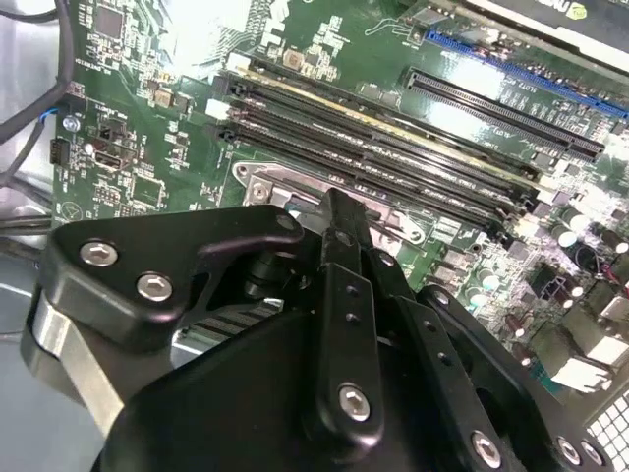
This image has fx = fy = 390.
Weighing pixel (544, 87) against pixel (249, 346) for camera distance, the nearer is pixel (249, 346).
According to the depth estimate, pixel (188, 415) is 2.3 inches from the camera.
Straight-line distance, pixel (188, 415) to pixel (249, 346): 0.8 inches.
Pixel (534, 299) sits 8.4 inches from the camera.
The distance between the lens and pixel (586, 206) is 7.3 inches.
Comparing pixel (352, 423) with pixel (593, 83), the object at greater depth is pixel (593, 83).
